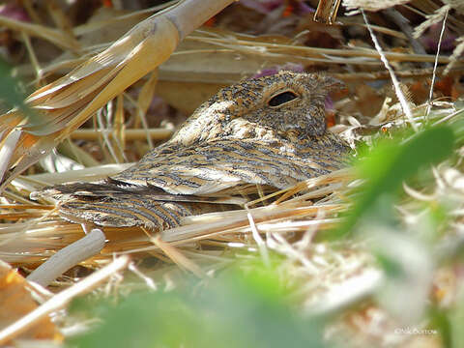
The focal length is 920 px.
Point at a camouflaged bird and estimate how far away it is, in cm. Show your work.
Pixel: (217, 156)
Opposite edges: (70, 219), (339, 83)
Apparent size = sqrt((339 - 70)**2 + (219 - 83)**2) = 301 px
Physical size ~ 21.6 cm
Depth = focal length * physical size / apparent size = 920 * 21.6 / 301 = 66.0 cm
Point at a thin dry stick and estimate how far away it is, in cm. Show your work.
Pixel: (391, 75)
Opposite edges: (362, 9), (417, 130)
Apparent size = sqrt((417 - 362)**2 + (130 - 9)**2) = 133 px
Physical size ~ 8.6 cm
Depth = focal length * physical size / apparent size = 920 * 8.6 / 133 = 59.5 cm
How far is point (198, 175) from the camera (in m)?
0.61
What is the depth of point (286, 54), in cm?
82.1
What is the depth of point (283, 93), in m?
0.73
